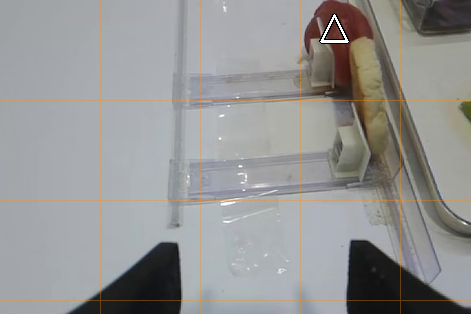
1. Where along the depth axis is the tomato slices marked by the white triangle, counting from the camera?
33.3 cm
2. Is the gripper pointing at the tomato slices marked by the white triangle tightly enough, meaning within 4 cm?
No
